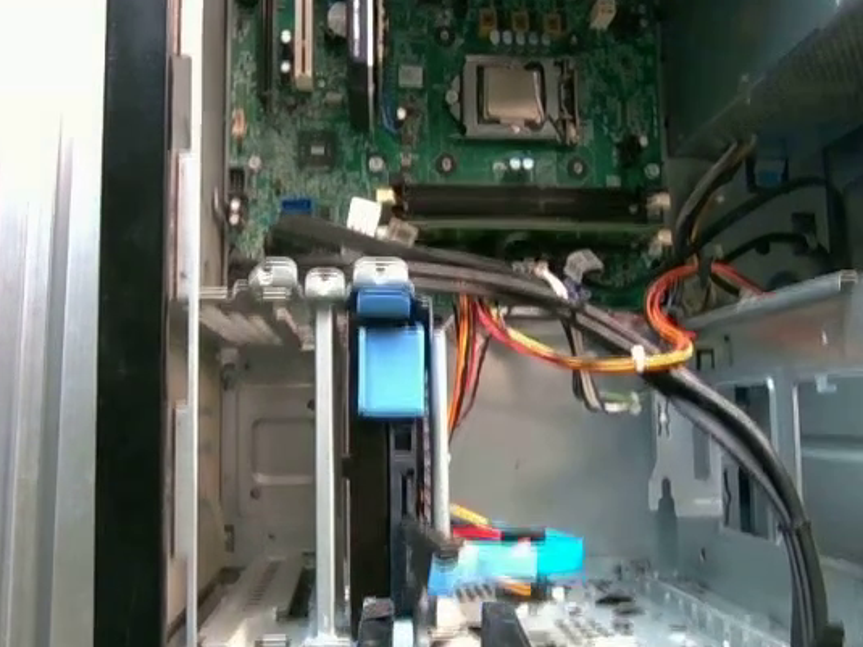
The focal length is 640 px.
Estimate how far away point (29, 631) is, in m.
0.338
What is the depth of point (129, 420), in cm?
17.9
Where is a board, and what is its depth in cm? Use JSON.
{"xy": [450, 23], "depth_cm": 35.9}
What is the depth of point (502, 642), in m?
0.129
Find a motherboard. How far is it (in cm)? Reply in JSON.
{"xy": [463, 104], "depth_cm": 35.3}
